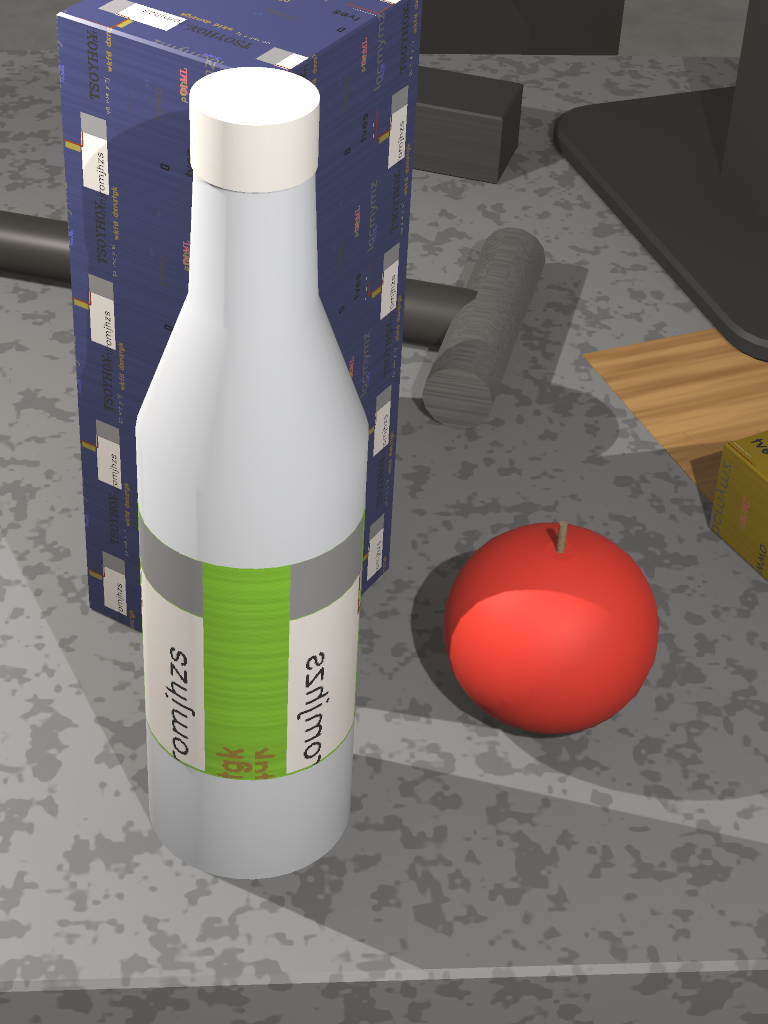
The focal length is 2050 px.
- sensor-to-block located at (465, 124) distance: 910 mm
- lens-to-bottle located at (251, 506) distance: 505 mm
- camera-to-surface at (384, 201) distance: 600 mm
